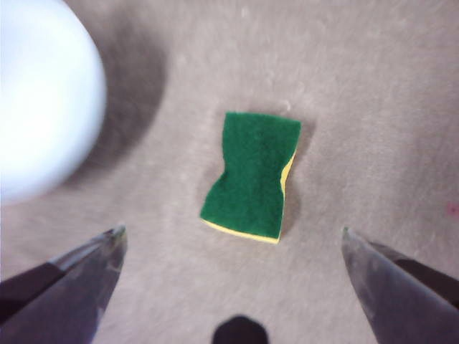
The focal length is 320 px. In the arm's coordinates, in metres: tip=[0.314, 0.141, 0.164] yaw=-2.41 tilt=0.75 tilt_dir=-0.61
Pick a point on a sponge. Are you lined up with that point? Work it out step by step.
Sponge: at (251, 174)
Where the gripper would land if it went straight down: (269, 263)
Error right in the picture ≈ -0.009 m
Error up in the picture ≈ 0.066 m
Picture right, in the arm's axes = (cos(yaw), sin(yaw)) = (cos(-2.41), sin(-2.41)) = (-0.744, -0.668)
Picture up, in the arm's axes = (-sin(yaw), cos(yaw)) = (0.668, -0.744)
Move = error right * picture right + error up * picture up = -0.009 * (-0.744, -0.668) + 0.066 * (0.668, -0.744) = (0.051, -0.043) m
New position = tip + move = (0.314, 0.141) + (0.051, -0.043) = (0.365, 0.098) m
Distance to move = sqrt(0.051^2 + (-0.043)^2) = 0.067 m
Lined up (within 0.02 m)? 0.067 >= 0.02, so no
